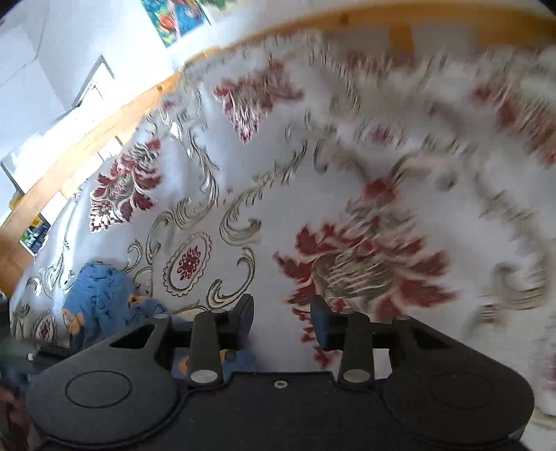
Distance from the point at [208, 355] to the point at [339, 89]? Measure in centimetres. Tell me briefly.
=> I'd say 35.3 centimetres.
Measure the point at [404, 137] to the point at [158, 51], straight line. Measure in centimetres. Tell me briefly.
=> The distance is about 93.4 centimetres.
If you measured from the camera, would the point at [287, 296] or the point at [339, 89] be closer? Tell me briefly.
=> the point at [287, 296]
The point at [158, 51] and the point at [352, 27]: which one is nearer to the camera? Tell me briefly.
=> The point at [352, 27] is nearer the lens.
Camera distance of the point at [391, 56]? Measure in centimetres. Tell me briefly.
=> 35.8 centimetres, roughly.
Estimate the camera's range to the point at [208, 355]. Measure in centimetres. Tell me briefly.
=> Looks like 6.4 centimetres.
the depth at the point at [404, 137]? Measure in centimetres. Tell me briefly.
=> Maybe 24.6 centimetres.
